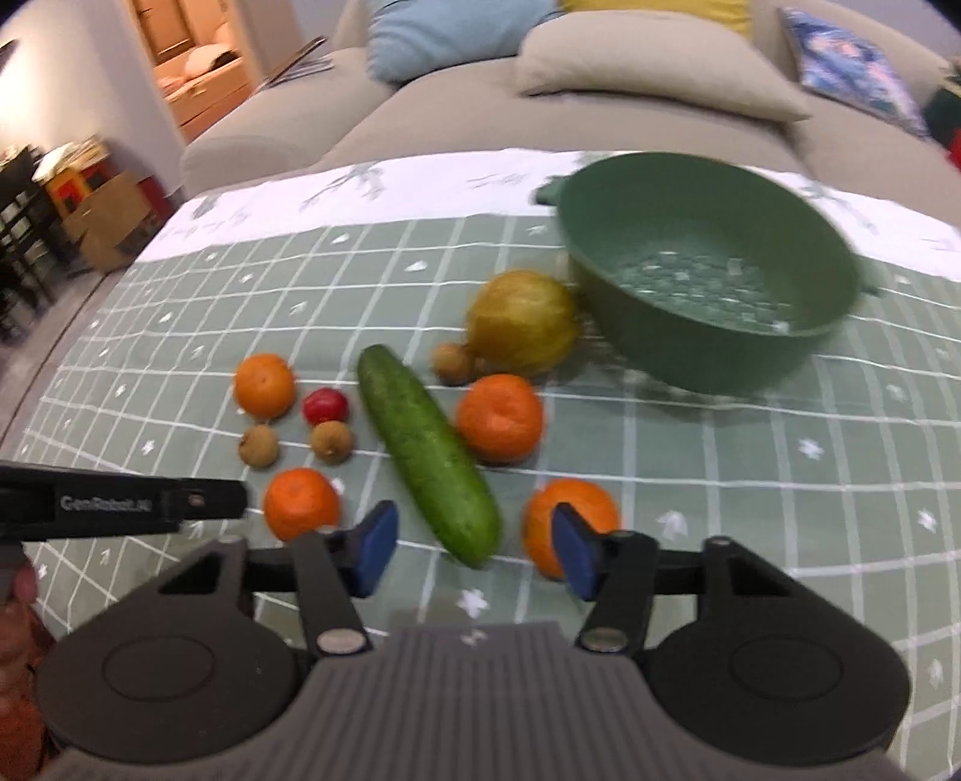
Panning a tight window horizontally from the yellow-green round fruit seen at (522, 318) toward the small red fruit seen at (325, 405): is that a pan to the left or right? Left
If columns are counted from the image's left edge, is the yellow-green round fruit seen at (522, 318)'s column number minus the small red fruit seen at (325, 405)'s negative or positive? Positive
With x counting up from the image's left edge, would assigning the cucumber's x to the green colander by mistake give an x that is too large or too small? Too small
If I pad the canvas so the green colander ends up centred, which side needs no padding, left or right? Left
